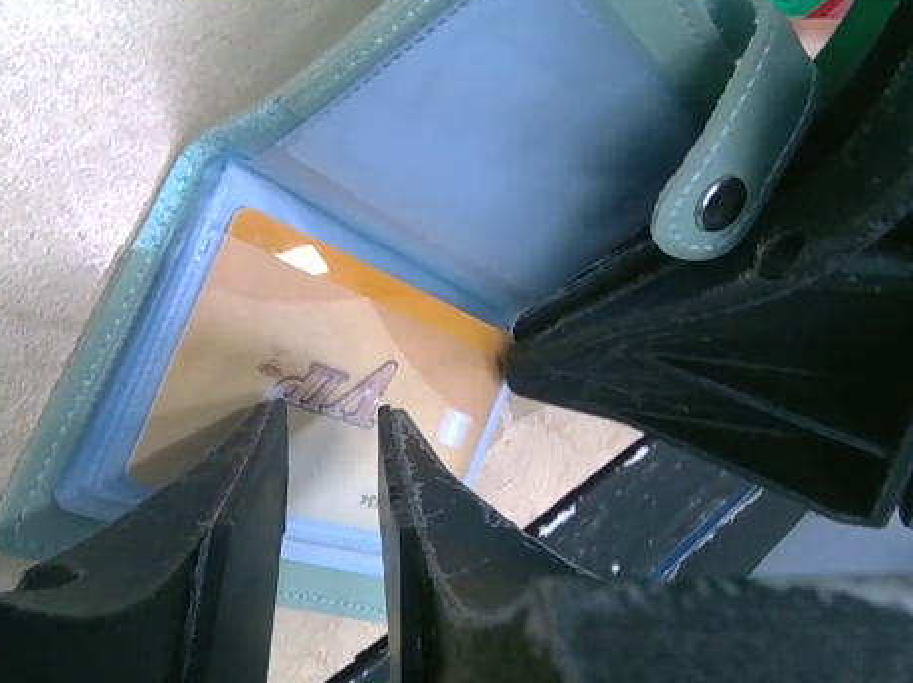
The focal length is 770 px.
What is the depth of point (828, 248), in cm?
11.0
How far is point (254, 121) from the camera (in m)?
0.133
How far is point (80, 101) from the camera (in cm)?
12.6
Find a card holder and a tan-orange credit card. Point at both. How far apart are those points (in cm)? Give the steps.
Card holder: pixel (498, 129), depth ≈ 13.3 cm
Tan-orange credit card: pixel (294, 321), depth ≈ 15.1 cm
Gap across the image ≈ 5.0 cm
Depth gap = 15.1 - 13.3 = 1.8 cm
Distance = sqrt(gap across the image^2 + depth gap^2) = sqrt(5.0^2 + 1.8^2) = 5.3 cm
